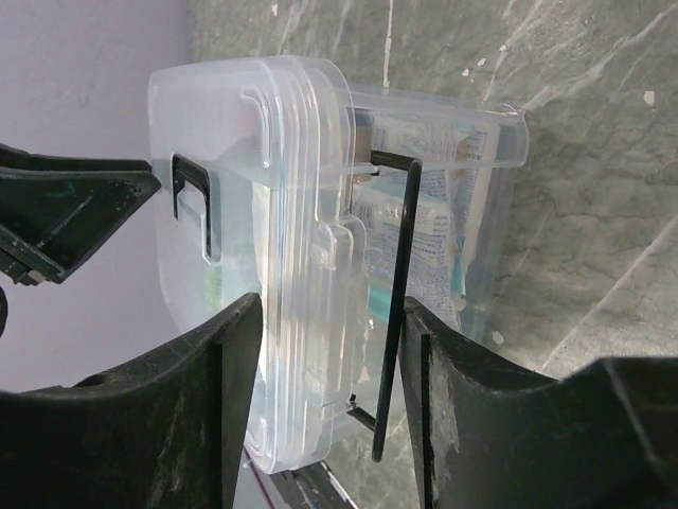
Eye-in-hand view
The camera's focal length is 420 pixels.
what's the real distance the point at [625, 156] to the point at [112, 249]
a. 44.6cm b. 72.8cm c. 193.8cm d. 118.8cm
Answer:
b
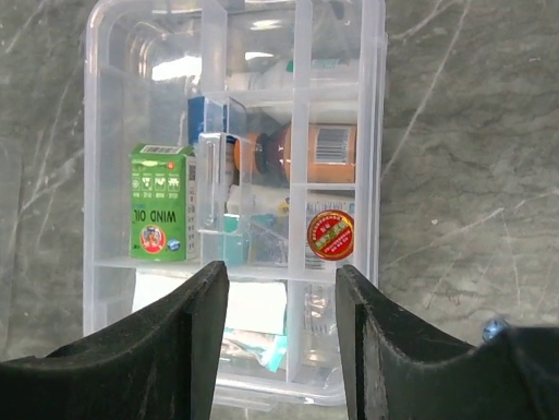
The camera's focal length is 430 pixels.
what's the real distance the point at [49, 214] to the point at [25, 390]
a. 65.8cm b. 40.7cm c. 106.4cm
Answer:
b
